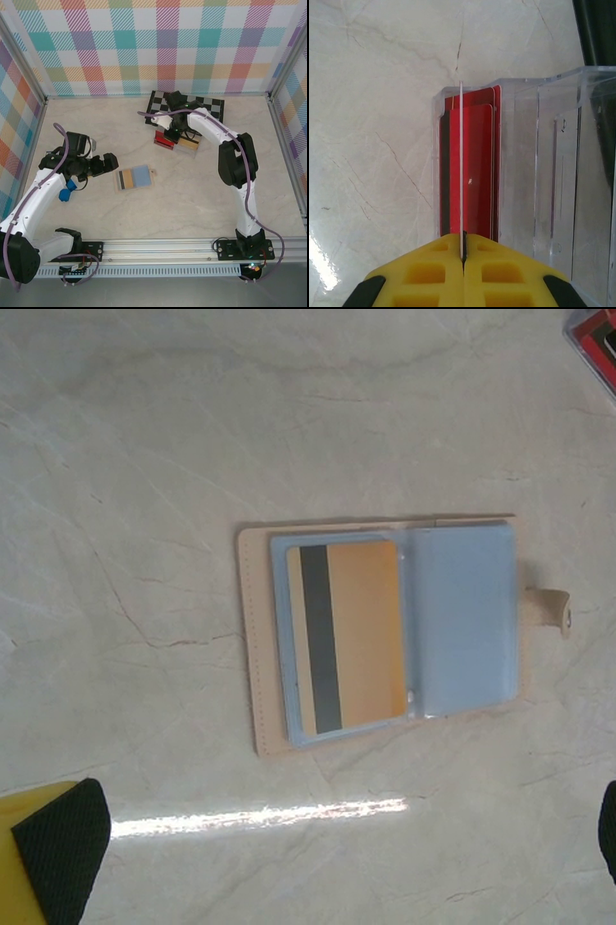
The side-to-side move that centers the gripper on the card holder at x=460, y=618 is 5.6 cm right.
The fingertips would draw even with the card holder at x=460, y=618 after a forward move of 16.5 cm.
